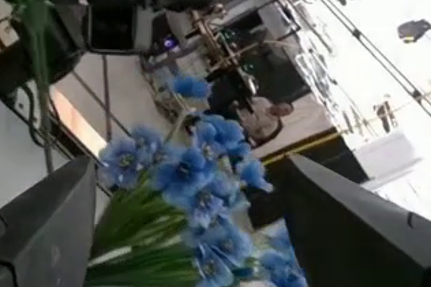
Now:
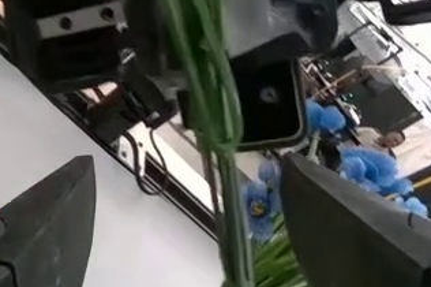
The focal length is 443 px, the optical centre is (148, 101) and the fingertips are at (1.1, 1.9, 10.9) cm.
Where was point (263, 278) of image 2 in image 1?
[129, 221]
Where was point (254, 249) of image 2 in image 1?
[118, 195]
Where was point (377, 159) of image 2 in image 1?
[225, 125]
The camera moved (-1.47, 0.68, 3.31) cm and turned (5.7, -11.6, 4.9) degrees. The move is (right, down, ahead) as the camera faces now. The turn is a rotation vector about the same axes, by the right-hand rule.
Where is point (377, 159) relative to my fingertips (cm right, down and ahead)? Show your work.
Same point in image 1: (225, 125)
Lens distortion: small
Corrected for the turn = (225, 125) rotated by (-5.7, 11.6, -4.9) degrees = (327, 161)
Disparity in x = 327 - 377 = -50 px
Pixels from centre = 327 - 148 = 179 px
Depth = (focal length * move right - pixels from centre * move ahead) / disparity = (443 * (-1.47) - 179 * 3.31) / (-50) = (-651.21 - 592.49) / (-50) = -1243.7 / (-50) = 24.9 cm
Right of the camera = (x - centre x) * depth / focal length = (377 - 148) * 24.9 / 443 = 12.9 cm
Down from the camera = (y - centre y) * depth / focal length = (159 - 101) * 24.9 / 443 = 3.3 cm
From the fingertips = (right, down, depth) - fingertips = (12.9, 3.3, 24.9) - (1.1, 1.9, 10.9) = (11.8, 1.4, 14.0) cm
Between the fingers? no
